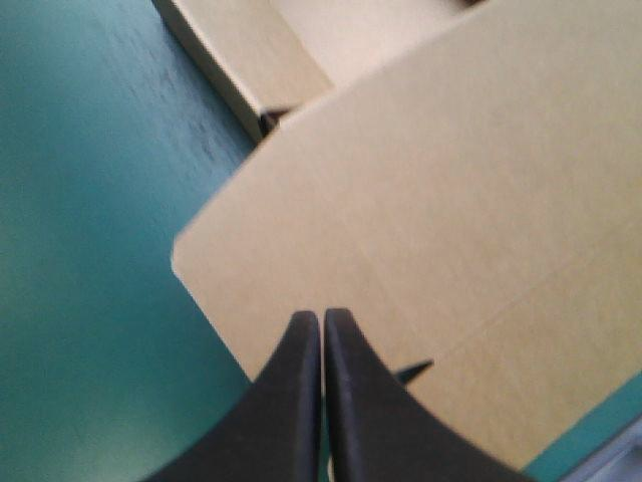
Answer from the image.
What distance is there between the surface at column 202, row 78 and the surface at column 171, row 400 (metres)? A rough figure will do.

0.25 m

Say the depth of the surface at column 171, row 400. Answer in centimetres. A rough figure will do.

34 cm

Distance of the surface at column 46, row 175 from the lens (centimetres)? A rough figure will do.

38 cm

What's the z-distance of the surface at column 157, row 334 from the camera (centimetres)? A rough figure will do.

35 cm

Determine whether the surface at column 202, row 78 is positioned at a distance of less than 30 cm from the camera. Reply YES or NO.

NO

